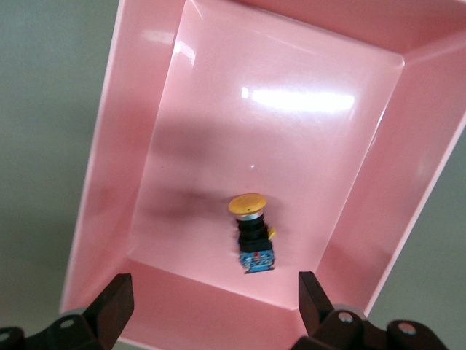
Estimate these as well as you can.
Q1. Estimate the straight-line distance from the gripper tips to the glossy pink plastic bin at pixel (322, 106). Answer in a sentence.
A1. The fingertips are 19.7 centimeters from the glossy pink plastic bin at pixel (322, 106).

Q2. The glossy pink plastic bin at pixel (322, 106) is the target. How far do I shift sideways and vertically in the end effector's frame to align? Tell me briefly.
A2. Shift 9.9 centimeters to the right and 11.5 centimeters up.

